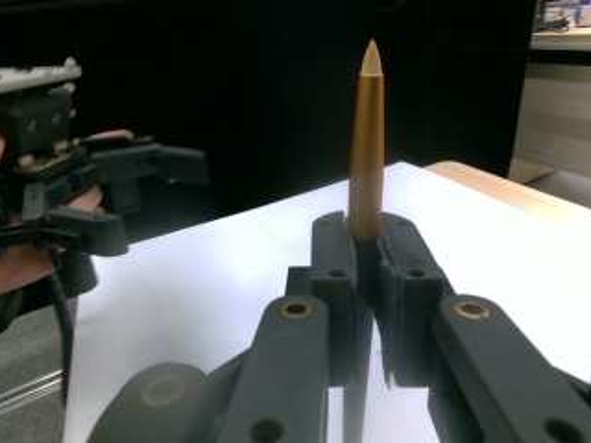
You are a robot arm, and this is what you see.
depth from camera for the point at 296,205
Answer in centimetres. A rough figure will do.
57 centimetres
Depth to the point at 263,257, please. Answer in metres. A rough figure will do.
0.46 metres
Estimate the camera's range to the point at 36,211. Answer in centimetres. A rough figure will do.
22 centimetres
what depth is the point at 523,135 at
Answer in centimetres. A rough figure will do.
159 centimetres
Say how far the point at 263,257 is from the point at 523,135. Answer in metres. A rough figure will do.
1.55 metres
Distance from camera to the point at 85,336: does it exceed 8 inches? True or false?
true
